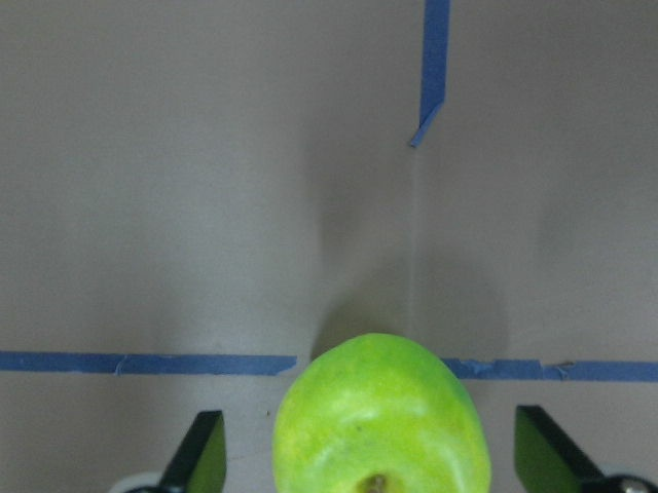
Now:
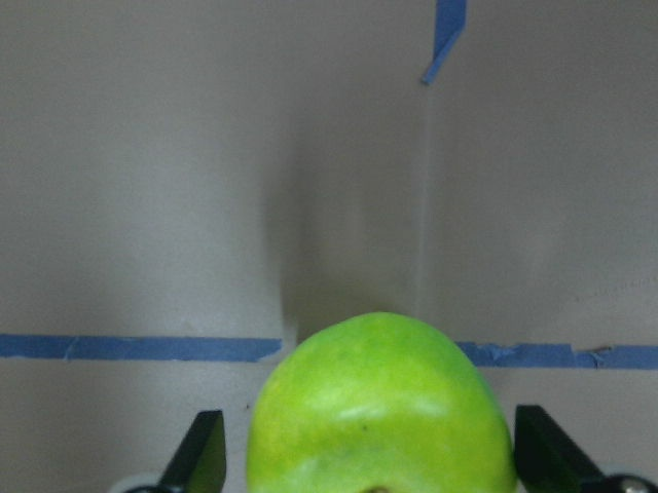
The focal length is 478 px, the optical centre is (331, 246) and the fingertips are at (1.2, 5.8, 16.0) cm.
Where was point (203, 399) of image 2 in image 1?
[230, 407]
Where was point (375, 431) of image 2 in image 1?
[367, 430]
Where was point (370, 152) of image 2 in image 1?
[369, 202]
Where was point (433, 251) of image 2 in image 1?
[422, 283]
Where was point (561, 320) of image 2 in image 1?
[530, 341]
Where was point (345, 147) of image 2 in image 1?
[349, 198]
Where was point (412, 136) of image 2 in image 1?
[403, 189]
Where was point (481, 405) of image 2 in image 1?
[449, 405]
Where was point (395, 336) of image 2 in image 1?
[380, 353]
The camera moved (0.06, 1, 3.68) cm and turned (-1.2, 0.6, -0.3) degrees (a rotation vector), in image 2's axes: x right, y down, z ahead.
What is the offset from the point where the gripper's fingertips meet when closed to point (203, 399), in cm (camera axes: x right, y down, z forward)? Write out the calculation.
In image 1: (230, 407)
Lens distortion: small
Without the rotation = (230, 407) rotated by (1.2, -0.6, 0.3) degrees = (225, 396)
Parallax in x = 225 - 203 = 22 px
Pixels from centre = 225 - 331 = -106 px
Depth = (focal length · move right - pixels from centre · move ahead) / parallax = (478 · 0.06 - (-106) · 3.68) / 22 = (28.68 - (-390.08)) / 22 = 418.76 / 22 = 19.0 cm
Right of the camera = (x - centre x) · depth / focal length = (203 - 331) · 19.0 / 478 = -5.1 cm
Down from the camera = (y - centre y) · depth / focal length = (399 - 246) · 19.0 / 478 = 6.1 cm
Offset = (right, down, depth) - fingertips = (-5.1, 6.1, 19.0) - (1.2, 5.8, 16.0) = (-6.3, 0.3, 3.0) cm
If I closed now, would that point be between the fingertips? no
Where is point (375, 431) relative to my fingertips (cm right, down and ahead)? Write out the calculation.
In image 1: (367, 430)
Lens distortion: small, but the point shifts too little to triangulate reliably
Depth by eye ≈ 13.4 cm
Right of the camera = (x - centre x) · depth / focal length = (375 - 331) · 13.4 / 478 = 1.2 cm
Down from the camera = (y - centre y) · depth / focal length = (431 - 246) · 13.4 / 478 = 5.2 cm
Offset = (right, down, depth) - fingertips = (1.2, 5.2, 13.4) - (1.2, 5.8, 16.0) = (0.0, -0.6, -2.6) cm
If I closed now, would that point be between the fingertips? maybe
